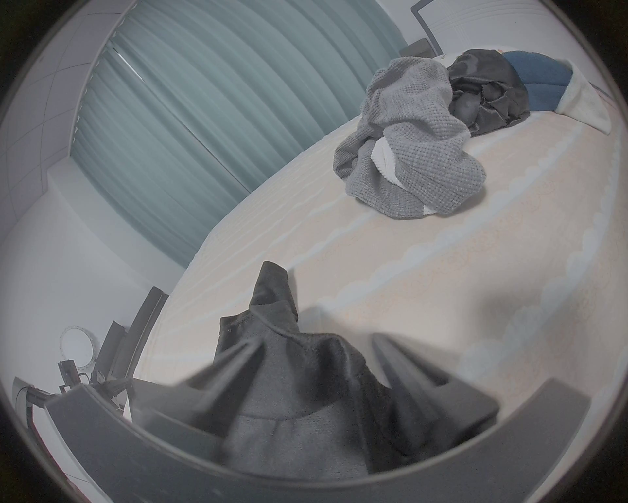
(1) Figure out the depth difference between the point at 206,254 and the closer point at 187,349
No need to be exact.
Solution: Roughly 464 millimetres
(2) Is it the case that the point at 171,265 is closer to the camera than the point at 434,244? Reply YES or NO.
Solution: NO
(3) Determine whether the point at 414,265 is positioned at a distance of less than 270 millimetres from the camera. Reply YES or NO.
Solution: YES
